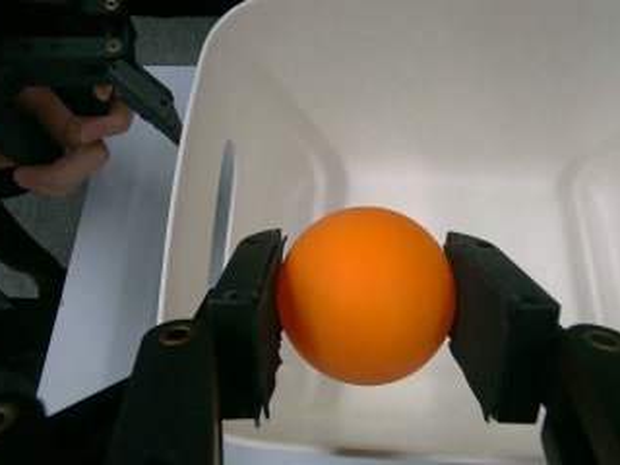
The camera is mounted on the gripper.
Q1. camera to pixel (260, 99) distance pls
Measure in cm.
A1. 22

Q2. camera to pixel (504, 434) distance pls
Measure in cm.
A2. 24

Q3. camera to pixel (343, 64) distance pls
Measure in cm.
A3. 22

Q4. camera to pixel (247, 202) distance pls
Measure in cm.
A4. 23

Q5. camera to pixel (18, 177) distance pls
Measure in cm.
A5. 23

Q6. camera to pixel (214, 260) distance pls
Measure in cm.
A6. 29

